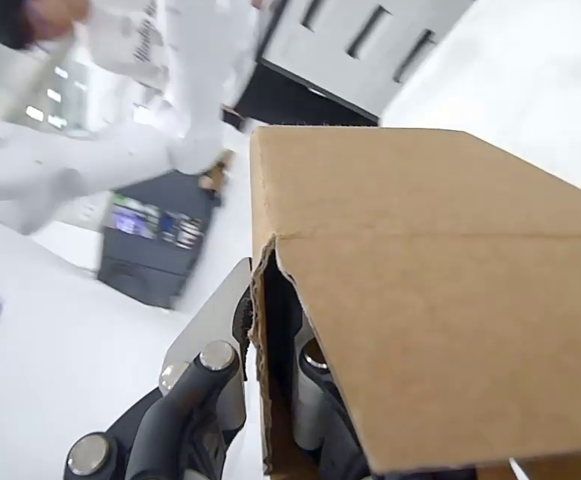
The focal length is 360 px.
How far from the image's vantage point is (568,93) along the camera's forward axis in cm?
37.8

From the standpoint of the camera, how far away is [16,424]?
0.859 ft

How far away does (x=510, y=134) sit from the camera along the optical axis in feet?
1.42

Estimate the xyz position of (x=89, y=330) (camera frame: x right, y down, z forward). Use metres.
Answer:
(-0.194, 0.087, 0.330)

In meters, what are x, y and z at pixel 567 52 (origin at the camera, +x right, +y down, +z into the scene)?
(0.304, -0.207, 0.393)

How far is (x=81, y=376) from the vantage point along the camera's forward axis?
0.30 m

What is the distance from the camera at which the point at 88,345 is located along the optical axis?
1.057 feet

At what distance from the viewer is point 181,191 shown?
7184 mm

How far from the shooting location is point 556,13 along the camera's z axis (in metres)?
0.42

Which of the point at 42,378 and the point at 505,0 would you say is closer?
the point at 42,378

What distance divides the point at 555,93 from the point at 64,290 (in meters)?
0.56

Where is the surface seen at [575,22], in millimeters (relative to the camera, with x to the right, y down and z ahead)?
(315, -242, 393)

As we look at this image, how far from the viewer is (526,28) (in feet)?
1.49

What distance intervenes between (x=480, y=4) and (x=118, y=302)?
2.134ft

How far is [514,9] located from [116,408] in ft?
2.21

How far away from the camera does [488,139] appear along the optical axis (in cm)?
46.3

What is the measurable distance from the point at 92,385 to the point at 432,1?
0.94 metres

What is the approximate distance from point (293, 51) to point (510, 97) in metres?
0.61

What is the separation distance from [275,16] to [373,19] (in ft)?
0.74

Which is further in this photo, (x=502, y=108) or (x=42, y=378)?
(x=502, y=108)
